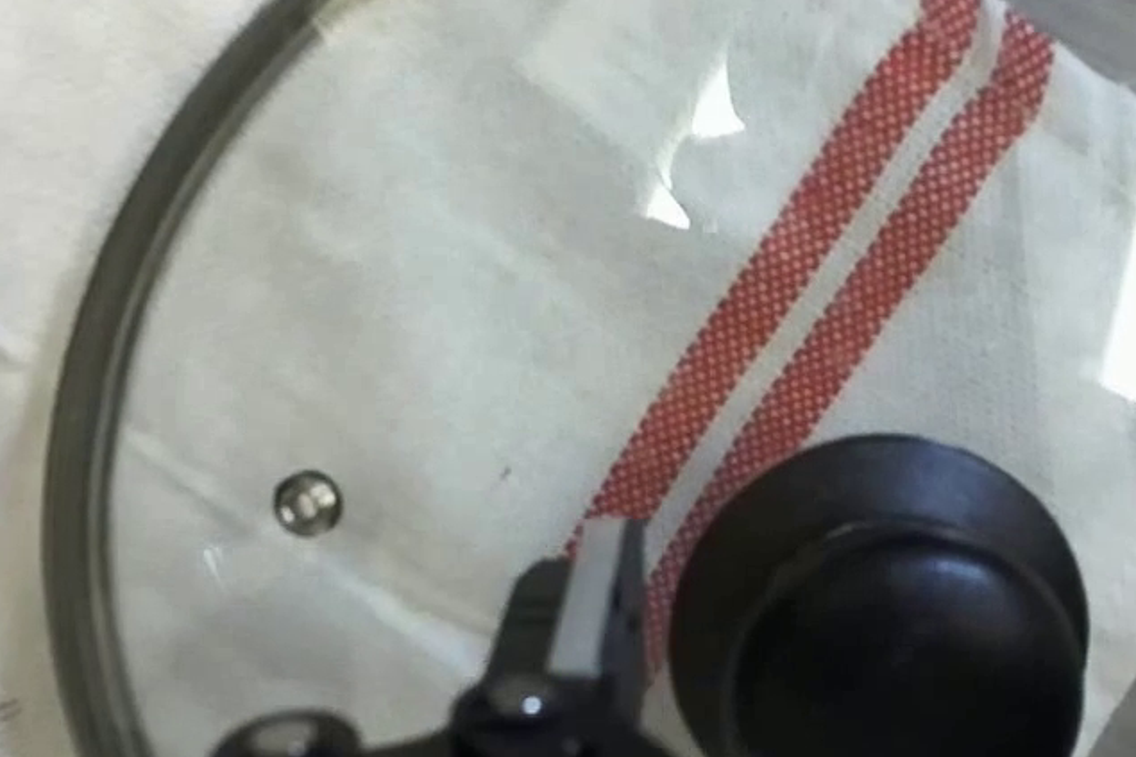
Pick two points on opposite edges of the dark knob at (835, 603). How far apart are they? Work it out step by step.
Actual size ≈ 5.9 cm
Edges: (699, 537), (1077, 721)
Size in pixels = √((1077 - 699)² + (721 - 537)²) = 420 px
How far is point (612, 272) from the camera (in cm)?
20.7
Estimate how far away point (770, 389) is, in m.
0.212
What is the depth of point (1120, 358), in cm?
21.3
